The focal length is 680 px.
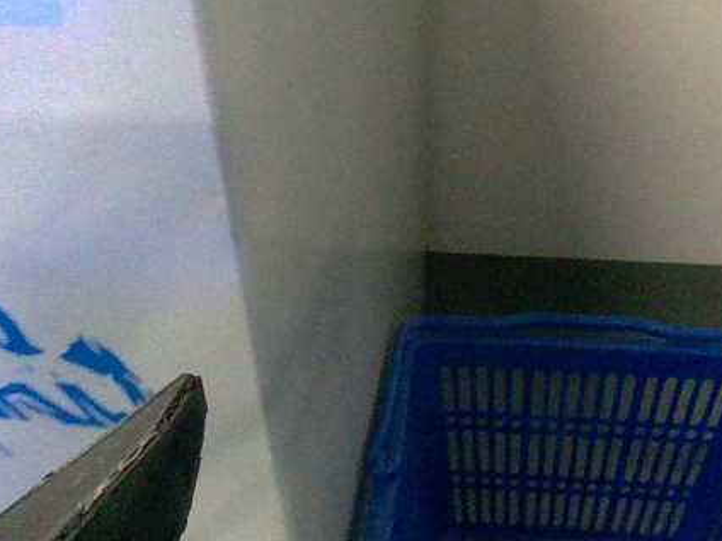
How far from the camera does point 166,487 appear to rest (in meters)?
0.090

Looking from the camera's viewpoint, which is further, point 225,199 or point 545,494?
point 545,494

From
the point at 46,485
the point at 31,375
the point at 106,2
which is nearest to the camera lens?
the point at 46,485

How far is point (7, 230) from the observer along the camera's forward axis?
0.759 ft

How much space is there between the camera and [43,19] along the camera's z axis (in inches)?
7.54

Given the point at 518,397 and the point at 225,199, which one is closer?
the point at 225,199

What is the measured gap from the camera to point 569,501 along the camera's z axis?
2.186ft

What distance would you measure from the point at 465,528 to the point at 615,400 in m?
0.213

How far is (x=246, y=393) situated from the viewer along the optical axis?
26.1 centimetres

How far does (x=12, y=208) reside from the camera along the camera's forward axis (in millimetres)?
226

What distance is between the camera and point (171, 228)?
0.223 m

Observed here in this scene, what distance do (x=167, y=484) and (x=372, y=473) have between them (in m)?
0.392

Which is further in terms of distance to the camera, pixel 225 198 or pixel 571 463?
pixel 571 463

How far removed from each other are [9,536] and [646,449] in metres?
0.644

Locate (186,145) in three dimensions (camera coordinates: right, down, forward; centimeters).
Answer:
(-5.1, -3.7, 20.6)

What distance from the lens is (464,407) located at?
2.049 ft

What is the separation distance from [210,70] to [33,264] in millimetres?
97

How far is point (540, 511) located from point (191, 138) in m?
0.600

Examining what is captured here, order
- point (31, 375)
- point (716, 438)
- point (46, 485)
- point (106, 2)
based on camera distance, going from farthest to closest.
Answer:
point (716, 438) → point (31, 375) → point (106, 2) → point (46, 485)

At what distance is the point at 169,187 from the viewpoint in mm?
214

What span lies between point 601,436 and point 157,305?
50.3 centimetres

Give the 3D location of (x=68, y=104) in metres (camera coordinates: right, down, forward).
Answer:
(-0.085, -0.049, 0.204)

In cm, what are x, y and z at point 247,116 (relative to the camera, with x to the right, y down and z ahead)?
(-3.7, -5.0, 22.4)
